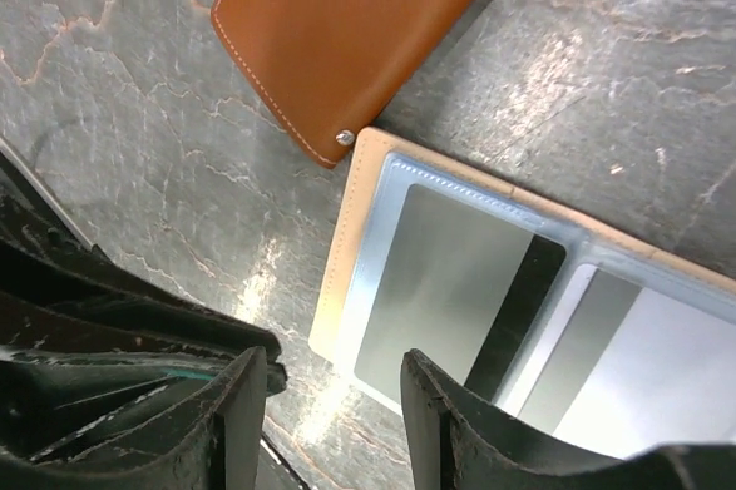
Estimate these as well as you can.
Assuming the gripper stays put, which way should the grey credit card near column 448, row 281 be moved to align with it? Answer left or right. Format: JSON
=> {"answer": "left"}
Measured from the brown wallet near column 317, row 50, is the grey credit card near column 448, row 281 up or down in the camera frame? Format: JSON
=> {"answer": "down"}
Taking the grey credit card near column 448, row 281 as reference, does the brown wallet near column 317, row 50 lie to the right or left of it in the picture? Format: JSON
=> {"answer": "left"}
